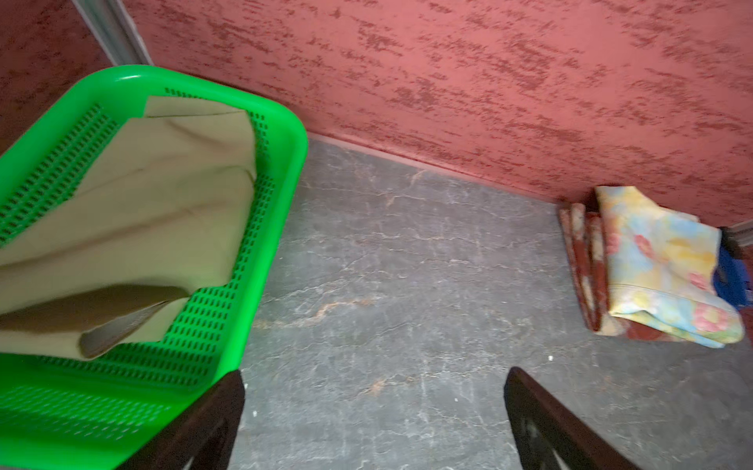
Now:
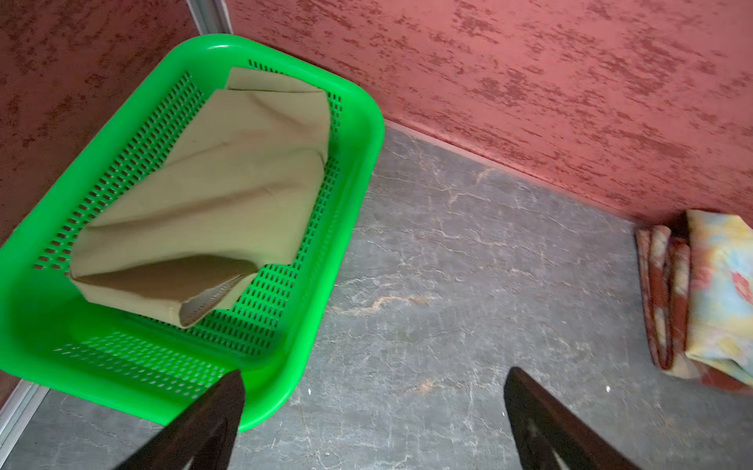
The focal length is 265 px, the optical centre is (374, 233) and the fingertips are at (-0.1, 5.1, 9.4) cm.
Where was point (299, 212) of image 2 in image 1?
[228, 230]
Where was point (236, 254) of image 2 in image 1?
[159, 281]
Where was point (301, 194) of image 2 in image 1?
[228, 212]
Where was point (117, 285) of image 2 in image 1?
[8, 326]
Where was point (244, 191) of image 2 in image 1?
[164, 216]
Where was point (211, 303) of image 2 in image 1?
[125, 332]
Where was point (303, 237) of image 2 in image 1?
[238, 256]
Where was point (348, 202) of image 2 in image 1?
[273, 214]
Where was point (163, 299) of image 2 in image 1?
[59, 332]
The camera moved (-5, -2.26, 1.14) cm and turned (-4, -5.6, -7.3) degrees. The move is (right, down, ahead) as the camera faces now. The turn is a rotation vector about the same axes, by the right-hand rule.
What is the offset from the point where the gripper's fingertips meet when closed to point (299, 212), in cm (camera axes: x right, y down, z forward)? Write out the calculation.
In image 1: (228, 230)
Lens distortion: small
Without the rotation = (228, 230) rotated by (4, 5.6, 7.3) degrees = (262, 196)
Parallax in x = 262 − 299 = -37 px
Pixels from centre = 262 − 374 = -112 px
Depth = (focal length × move right − pixels from centre × move ahead) / parallax = (265 × (-5) − (-112) × 1.14) / (-37) = (-1325 − (-127.68)) / (-37) = -1197.32 / (-37) = 32.4 cm
Right of the camera ≈ -9.2 cm
Down from the camera ≈ -2.4 cm
Offset = (right, down, depth) − fingertips = (-9.2, -2.4, 32.4) − (-0.1, 5.1, 9.4) = (-9.1, -7.5, 23.0) cm
Would the fingertips close on that exact spot? no
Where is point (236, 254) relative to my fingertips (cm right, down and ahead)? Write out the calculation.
In image 1: (159, 281)
Lens distortion: small
Without the rotation = (159, 281) rotated by (4, 5.6, 7.3) degrees = (197, 236)
Parallax in x = 197 − 236 = -39 px
Pixels from centre = 197 − 374 = -177 px
Depth = (focal length × move right − pixels from centre × move ahead) / parallax = (265 × (-5) − (-177) × 1.14) / (-39) = (-1325 − (-201.78)) / (-39) = -1123.22 / (-39) = 28.8 cm
Right of the camera = (x − centre x) × depth / focal length = (236 − 374) × 28.8 / 265 = -15.0 cm
Down from the camera = (y − centre y) × depth / focal length = (254 − 233) × 28.8 / 265 = 2.3 cm
Offset = (right, down, depth) − fingertips = (-15.0, 2.3, 28.8) − (-0.1, 5.1, 9.4) = (-14.9, -2.8, 19.4) cm
Would the fingertips close on that exact spot? no
